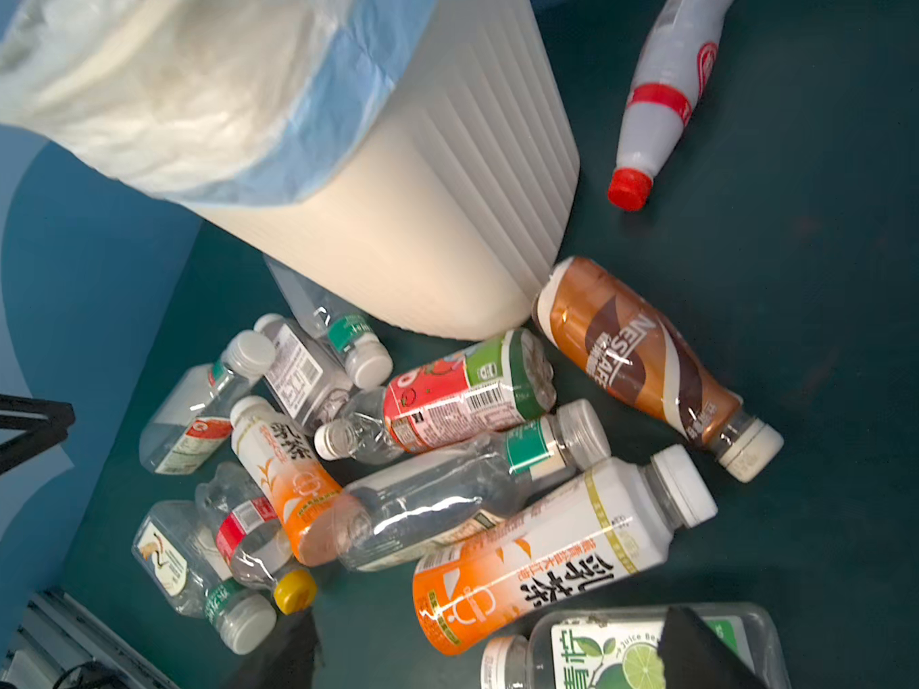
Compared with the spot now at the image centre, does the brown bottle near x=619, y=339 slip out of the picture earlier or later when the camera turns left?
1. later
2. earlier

2. earlier

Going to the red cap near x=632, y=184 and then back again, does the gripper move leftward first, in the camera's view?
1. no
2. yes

1. no

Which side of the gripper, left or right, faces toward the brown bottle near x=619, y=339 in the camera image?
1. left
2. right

2. right

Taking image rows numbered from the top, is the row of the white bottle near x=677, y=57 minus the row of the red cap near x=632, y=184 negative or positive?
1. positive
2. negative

2. negative

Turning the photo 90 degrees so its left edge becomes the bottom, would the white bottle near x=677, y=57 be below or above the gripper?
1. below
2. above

2. above

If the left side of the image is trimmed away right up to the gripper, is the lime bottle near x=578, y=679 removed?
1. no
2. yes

1. no

